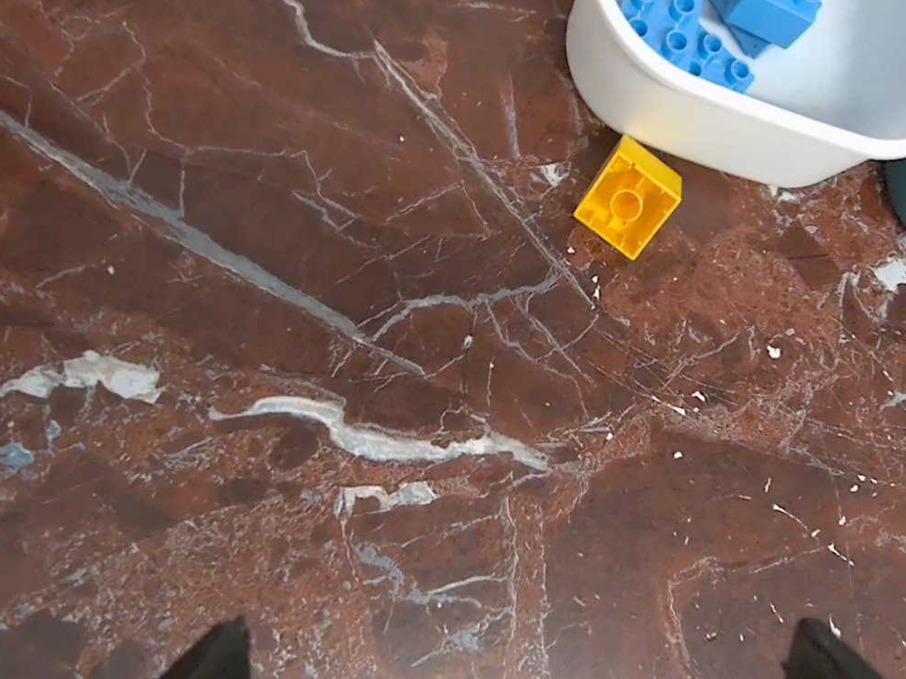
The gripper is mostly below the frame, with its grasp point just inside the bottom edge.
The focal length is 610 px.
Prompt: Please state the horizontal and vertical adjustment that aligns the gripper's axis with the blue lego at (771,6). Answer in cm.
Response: The gripper should go 10.7 centimeters to the right and 7.8 centimeters up.

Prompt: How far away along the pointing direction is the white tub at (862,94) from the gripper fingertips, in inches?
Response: Still 9.4 inches.

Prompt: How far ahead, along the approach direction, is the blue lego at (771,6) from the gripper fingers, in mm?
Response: That'd be 216 millimeters.

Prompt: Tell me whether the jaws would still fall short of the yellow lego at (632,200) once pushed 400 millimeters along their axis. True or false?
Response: false

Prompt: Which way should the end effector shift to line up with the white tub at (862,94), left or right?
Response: For the white tub at (862,94), it's right.

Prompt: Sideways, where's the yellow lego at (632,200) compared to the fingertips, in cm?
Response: Best guess: 4.9 centimeters to the right.

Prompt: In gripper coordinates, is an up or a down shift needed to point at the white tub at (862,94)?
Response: In the gripper's frame, pointing straight at the white tub at (862,94) requires the gripper to move up.

